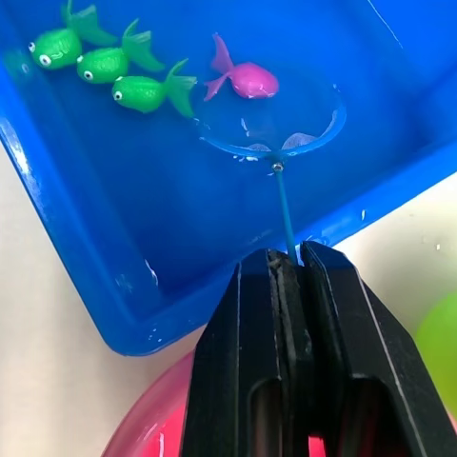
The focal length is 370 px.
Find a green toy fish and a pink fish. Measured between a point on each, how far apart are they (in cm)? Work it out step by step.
Green toy fish: pixel (100, 66), depth ≈ 17.2 cm
Pink fish: pixel (252, 81), depth ≈ 18.5 cm
Gap across the image ≈ 7.0 cm
Depth gap = 18.5 - 17.2 = 1.3 cm
Distance = √(gap across the image² + depth gap²) = √(7.0² + 1.3²) = 7.1 cm
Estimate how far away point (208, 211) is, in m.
0.18
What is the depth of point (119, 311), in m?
0.10
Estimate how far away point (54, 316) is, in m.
0.17
